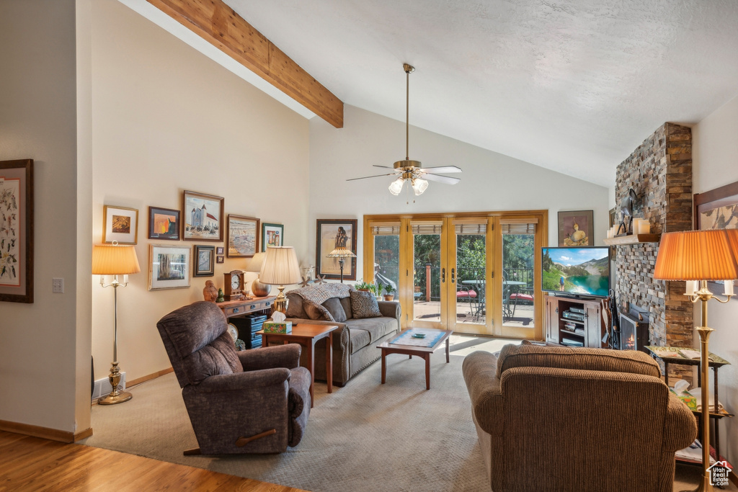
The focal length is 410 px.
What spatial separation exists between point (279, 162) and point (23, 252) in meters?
4.01

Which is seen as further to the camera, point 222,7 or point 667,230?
point 222,7

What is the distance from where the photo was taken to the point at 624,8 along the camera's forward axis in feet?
6.24

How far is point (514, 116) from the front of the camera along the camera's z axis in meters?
4.18

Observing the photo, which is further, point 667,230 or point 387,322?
point 387,322

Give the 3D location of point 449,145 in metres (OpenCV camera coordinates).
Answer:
(1.29, -1.62, 6.64)

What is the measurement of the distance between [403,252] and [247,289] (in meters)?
2.63

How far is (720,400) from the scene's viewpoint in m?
2.65

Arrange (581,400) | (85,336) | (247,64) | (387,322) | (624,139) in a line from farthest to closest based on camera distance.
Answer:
(387,322), (247,64), (624,139), (85,336), (581,400)

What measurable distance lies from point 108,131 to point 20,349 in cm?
204

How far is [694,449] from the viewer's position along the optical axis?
8.49 feet

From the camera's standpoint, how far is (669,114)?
289cm

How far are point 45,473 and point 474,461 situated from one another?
268cm

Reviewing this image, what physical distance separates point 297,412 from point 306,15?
11.0ft

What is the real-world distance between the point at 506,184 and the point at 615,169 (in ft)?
5.49

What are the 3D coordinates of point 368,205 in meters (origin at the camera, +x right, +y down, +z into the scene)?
(-0.01, -0.70, 7.14)

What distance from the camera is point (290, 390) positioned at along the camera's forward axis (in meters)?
2.77

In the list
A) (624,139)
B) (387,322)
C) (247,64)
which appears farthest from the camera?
(387,322)

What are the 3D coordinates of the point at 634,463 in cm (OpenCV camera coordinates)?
(130, 107, 203)

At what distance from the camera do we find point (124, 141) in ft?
13.5

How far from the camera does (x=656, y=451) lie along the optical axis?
2010 mm

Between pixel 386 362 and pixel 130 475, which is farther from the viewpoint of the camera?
pixel 386 362

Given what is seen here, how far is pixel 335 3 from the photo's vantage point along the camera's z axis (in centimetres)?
323
